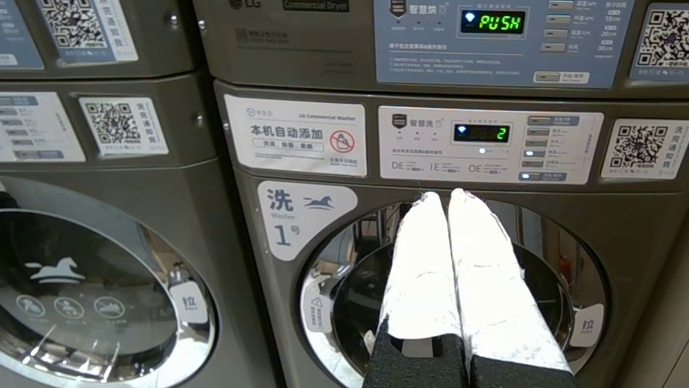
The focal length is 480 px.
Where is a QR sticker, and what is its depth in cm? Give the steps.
Pixel: (648, 145)
Endpoints: (608, 148), (685, 150)
Apparent size = sqrt((685 - 608)^2 + (150 - 148)^2) = 77 px
Real size: about 10.5 cm
Distance from the camera = focal length * real size / apparent size = 480 * 10.5 / 77 = 65.5 cm
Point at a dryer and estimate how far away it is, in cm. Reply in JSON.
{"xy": [103, 327], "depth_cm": 92.8}
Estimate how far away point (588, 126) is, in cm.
60.1
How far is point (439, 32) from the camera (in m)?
0.539
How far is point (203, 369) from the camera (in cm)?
99.4
